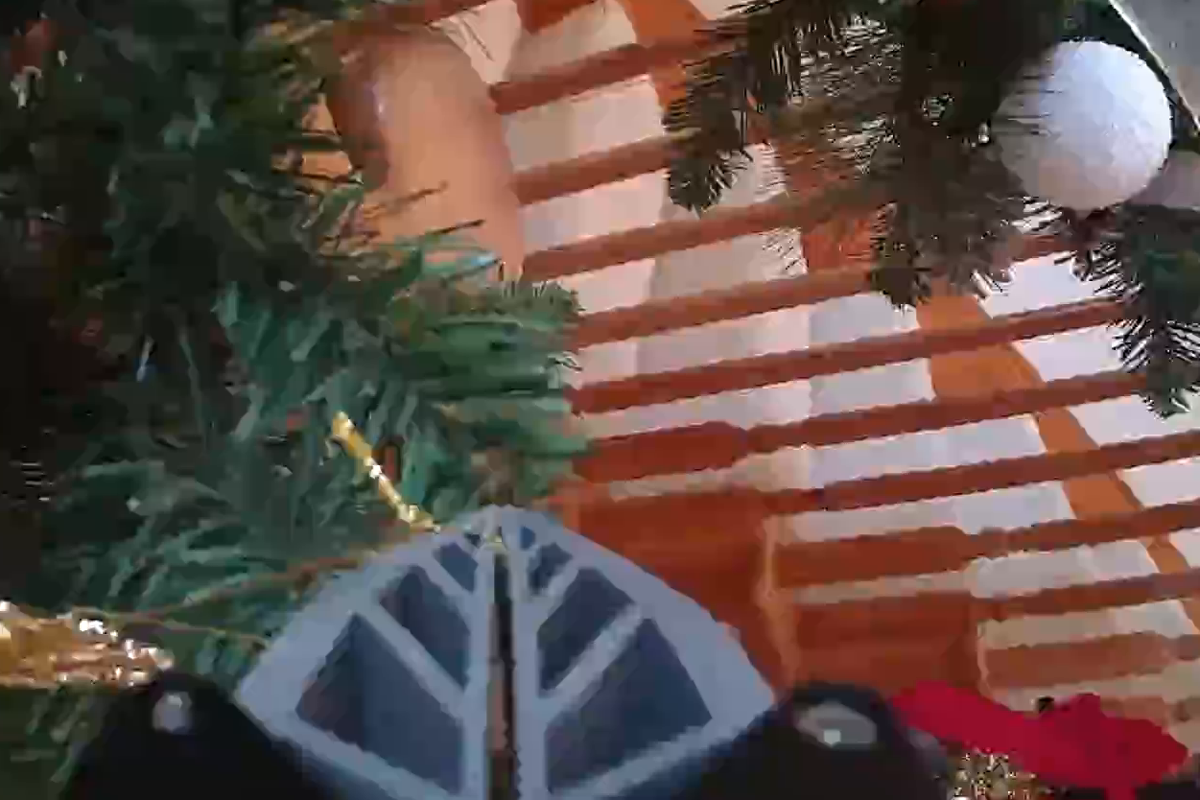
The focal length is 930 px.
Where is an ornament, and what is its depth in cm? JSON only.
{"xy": [1084, 126], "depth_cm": 34.7}
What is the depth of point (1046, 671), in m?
0.907
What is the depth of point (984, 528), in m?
0.908
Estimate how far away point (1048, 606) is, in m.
0.908
